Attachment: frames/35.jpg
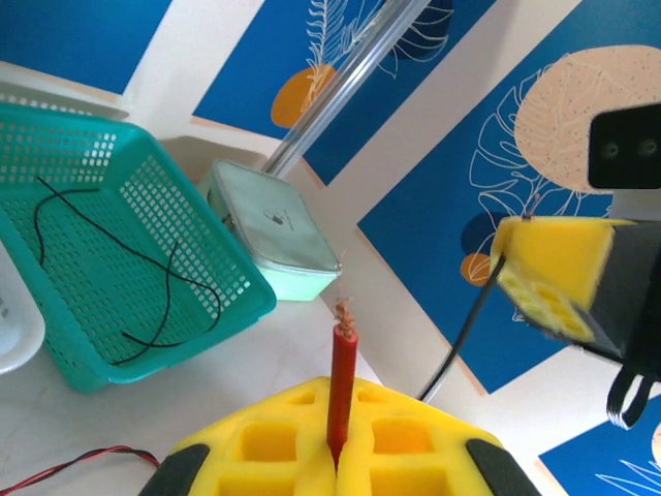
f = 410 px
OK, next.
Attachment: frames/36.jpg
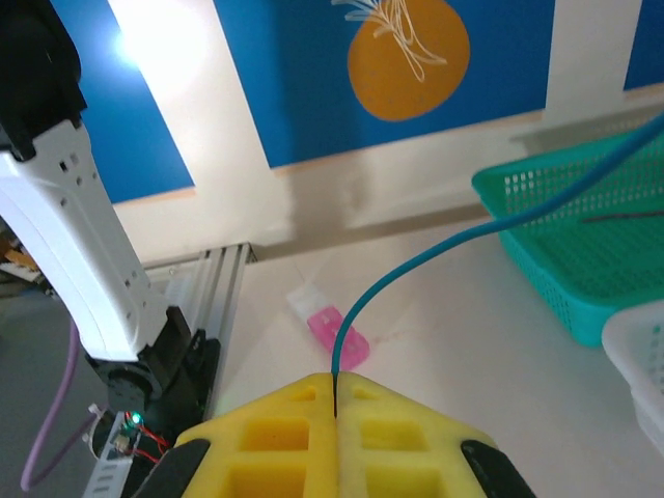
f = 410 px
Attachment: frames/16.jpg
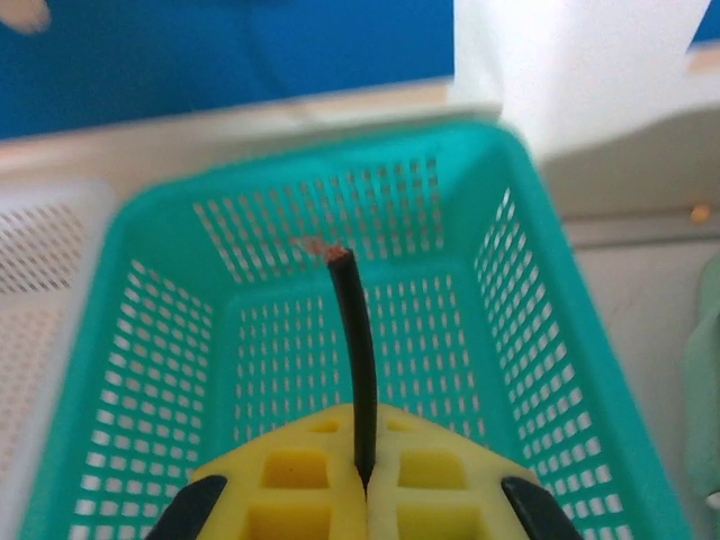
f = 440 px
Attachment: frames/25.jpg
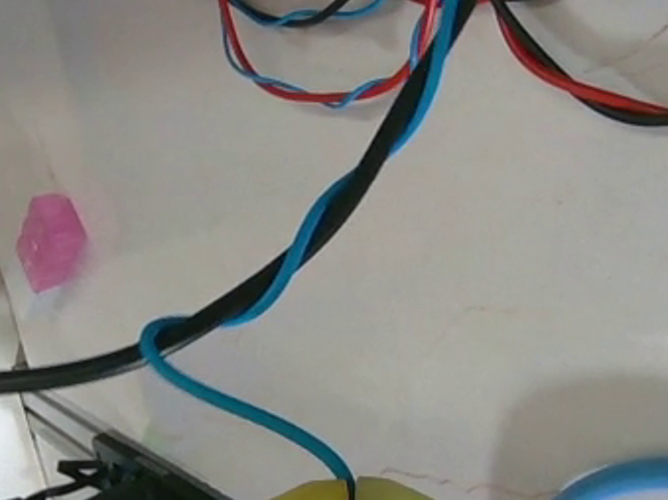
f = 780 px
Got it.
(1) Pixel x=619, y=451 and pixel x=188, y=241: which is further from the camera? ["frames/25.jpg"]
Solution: Pixel x=188, y=241
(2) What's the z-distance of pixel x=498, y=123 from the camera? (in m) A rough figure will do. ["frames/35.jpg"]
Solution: Around 0.72 m
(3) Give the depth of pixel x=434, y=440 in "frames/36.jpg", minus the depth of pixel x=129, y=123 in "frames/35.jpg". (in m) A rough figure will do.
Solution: -0.52 m
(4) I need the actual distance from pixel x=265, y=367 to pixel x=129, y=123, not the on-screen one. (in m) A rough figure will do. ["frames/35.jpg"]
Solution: Around 0.41 m
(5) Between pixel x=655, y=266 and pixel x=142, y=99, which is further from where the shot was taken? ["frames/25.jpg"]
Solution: Pixel x=142, y=99
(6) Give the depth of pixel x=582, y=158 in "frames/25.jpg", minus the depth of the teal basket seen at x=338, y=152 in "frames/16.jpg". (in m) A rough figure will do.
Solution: -0.07 m
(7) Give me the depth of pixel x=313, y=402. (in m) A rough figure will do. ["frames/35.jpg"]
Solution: Around 0.08 m
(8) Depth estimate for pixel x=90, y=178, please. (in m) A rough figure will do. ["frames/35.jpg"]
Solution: Around 0.59 m
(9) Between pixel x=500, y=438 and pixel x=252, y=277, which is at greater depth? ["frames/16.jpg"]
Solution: Pixel x=252, y=277
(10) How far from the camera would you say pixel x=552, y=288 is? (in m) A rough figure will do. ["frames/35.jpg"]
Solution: Around 0.16 m
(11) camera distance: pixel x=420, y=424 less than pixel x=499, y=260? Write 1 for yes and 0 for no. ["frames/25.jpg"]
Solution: 0
